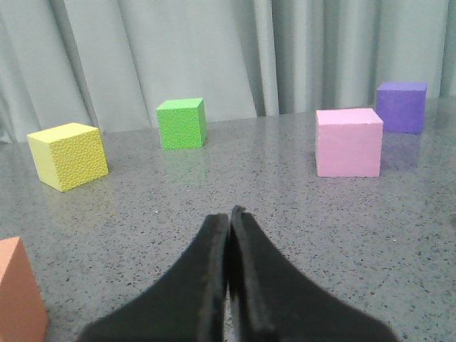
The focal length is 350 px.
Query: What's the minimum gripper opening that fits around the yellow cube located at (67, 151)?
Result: ~8.3 centimeters
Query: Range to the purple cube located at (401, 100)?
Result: ~48.2 centimeters
